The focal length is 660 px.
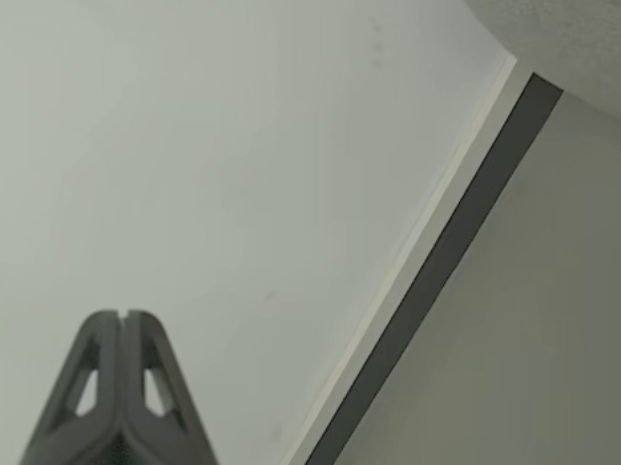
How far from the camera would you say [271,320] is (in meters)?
0.750

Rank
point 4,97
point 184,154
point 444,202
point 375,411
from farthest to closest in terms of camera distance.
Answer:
point 375,411 → point 444,202 → point 184,154 → point 4,97

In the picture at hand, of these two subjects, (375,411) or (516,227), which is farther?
(375,411)

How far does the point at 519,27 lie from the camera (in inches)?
14.05

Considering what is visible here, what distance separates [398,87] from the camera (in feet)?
2.222

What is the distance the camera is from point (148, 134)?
614mm

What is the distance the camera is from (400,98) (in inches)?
26.94

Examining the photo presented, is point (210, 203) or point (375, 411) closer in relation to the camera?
point (210, 203)

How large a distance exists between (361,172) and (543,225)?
0.183m

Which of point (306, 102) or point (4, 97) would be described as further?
point (306, 102)

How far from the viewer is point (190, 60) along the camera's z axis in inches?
23.59

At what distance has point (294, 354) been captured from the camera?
78.0cm

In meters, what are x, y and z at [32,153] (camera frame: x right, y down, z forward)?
(-0.262, -0.079, 0.584)

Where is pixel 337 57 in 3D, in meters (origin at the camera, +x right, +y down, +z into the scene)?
(0.020, -0.162, 0.645)

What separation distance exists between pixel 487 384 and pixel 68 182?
0.474 metres

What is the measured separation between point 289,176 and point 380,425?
0.354 m

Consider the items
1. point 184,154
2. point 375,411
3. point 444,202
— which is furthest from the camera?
point 375,411

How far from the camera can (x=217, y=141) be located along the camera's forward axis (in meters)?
0.640

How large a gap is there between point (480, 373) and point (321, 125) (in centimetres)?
30.8

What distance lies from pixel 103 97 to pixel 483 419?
49.6cm

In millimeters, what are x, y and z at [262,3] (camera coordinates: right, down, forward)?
(-45, -203, 601)

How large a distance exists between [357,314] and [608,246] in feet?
0.837

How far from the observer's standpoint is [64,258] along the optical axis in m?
0.637
